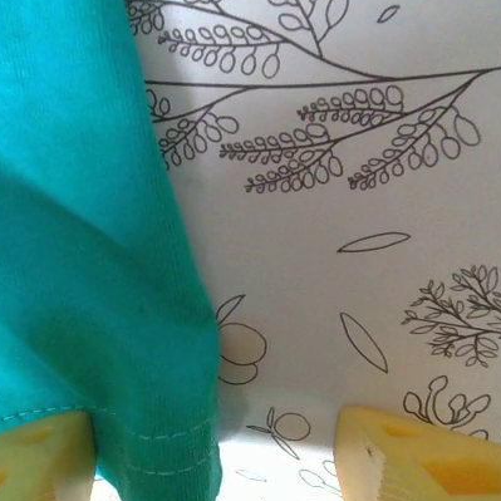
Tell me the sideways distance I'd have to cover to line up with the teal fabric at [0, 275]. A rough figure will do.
left by 4cm
